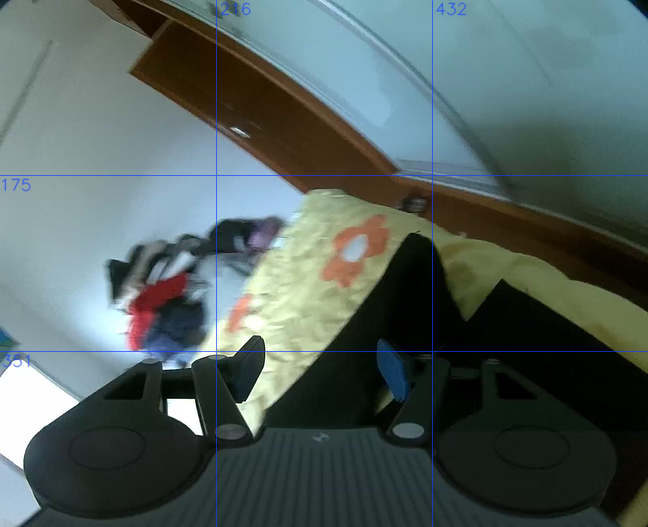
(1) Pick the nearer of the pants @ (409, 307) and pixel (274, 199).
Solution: the pants @ (409, 307)
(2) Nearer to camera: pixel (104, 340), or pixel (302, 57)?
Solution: That's pixel (302, 57).
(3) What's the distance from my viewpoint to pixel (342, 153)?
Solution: 2.3 m or so.
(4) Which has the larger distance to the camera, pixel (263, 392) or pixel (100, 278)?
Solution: Pixel (100, 278), by depth.
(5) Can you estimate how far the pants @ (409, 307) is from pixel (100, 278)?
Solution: Approximately 2.9 m.
